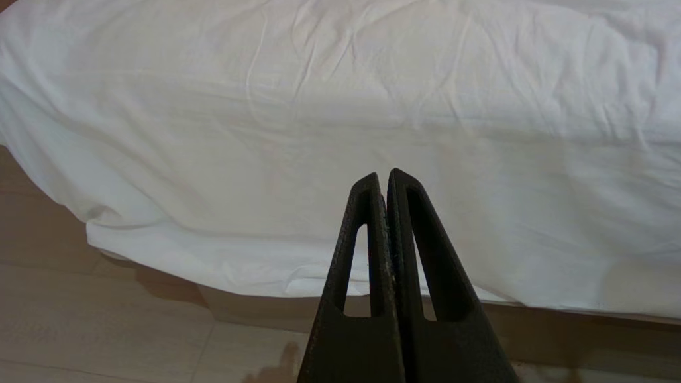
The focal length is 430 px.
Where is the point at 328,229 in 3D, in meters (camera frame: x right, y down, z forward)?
(-0.014, 0.044, 0.491)

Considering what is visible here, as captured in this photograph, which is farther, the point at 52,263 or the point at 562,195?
the point at 52,263

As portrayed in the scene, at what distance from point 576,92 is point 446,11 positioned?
0.475ft

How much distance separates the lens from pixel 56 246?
957mm

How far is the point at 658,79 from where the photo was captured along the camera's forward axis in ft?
1.176

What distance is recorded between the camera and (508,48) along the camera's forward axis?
0.385m

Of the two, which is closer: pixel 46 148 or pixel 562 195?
pixel 562 195

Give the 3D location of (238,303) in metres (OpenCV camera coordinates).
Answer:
(-0.181, 0.199, 0.766)

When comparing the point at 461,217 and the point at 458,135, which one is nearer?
the point at 458,135

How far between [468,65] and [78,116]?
0.393 meters

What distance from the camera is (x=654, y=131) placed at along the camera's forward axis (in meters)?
0.352

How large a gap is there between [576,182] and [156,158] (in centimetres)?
41.7

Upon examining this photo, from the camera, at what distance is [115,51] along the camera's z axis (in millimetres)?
438

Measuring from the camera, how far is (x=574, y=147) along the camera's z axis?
370mm

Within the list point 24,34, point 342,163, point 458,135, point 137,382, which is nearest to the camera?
point 458,135

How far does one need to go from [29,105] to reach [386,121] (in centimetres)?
38.1

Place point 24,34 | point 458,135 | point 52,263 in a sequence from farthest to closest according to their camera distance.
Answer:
point 52,263
point 24,34
point 458,135

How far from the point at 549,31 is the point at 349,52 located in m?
0.183

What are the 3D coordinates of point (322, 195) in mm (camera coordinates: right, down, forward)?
(-19, 5, 458)

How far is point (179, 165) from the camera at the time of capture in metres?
0.463

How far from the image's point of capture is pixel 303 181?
0.449 m

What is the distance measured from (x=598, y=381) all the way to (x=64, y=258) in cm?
107.4

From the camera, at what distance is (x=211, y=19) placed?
0.440 m
